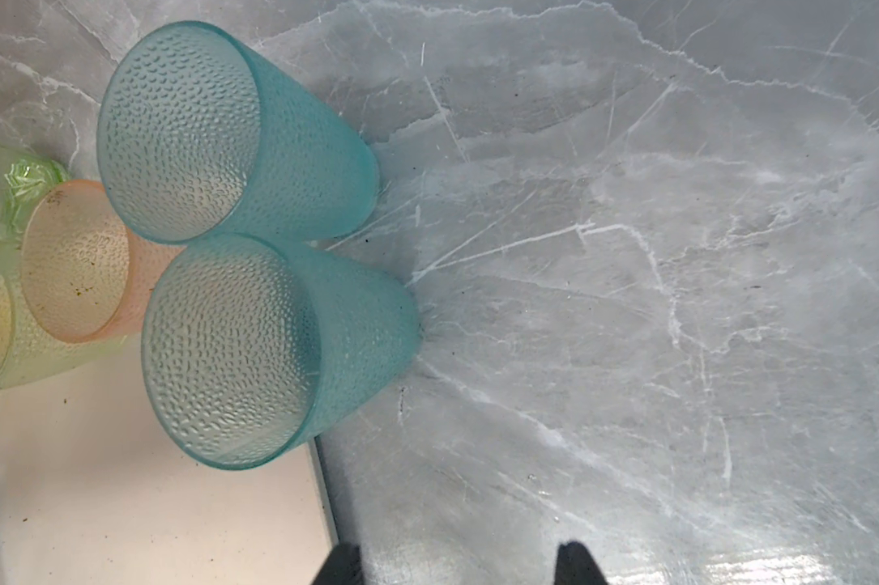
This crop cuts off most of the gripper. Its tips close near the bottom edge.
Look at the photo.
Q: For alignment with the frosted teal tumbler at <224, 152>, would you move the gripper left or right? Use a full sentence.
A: From the hand's current position, the frosted teal tumbler at <224, 152> is to the left.
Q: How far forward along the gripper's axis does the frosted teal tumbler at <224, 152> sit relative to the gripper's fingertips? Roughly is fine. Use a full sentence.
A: Counting only the direction the gripper points, the frosted teal tumbler at <224, 152> is ahead of the jaw tips by 5 inches.
